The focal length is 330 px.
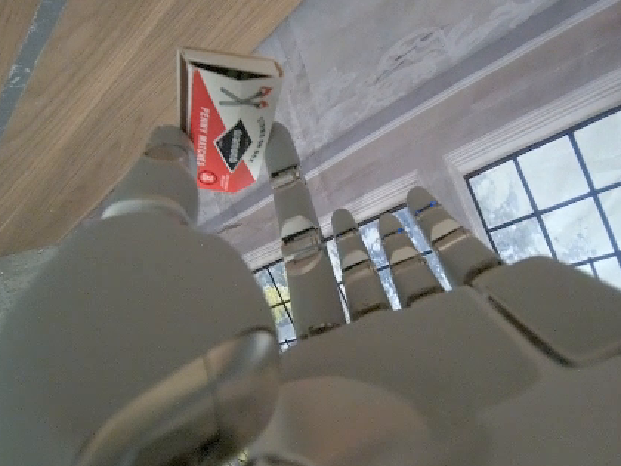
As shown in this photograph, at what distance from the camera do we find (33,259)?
88.7 centimetres

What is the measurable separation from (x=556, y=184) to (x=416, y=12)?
0.813ft

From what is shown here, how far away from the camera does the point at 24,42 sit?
33.0 centimetres

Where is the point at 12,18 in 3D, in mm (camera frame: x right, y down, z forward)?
(-264, -175, 304)

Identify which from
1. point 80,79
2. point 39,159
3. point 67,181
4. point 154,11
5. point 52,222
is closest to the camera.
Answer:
point 154,11

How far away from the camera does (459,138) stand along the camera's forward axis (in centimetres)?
39.0

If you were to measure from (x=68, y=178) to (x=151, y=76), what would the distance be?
28.7cm

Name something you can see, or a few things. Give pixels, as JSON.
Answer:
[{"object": "red-and-white matchbox", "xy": [226, 123]}]

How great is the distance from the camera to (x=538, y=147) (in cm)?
35.3

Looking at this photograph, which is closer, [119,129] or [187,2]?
[187,2]

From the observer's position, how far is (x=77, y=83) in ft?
1.353

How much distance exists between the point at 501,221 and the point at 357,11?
309mm

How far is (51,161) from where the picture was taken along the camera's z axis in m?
0.547

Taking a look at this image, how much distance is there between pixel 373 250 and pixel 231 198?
0.276 m

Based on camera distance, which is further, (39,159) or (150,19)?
(39,159)

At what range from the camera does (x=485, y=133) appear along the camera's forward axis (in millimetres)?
375

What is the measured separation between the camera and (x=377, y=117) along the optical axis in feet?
1.426

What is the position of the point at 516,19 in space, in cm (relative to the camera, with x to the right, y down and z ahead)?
(22.6, -21.3, 34.7)
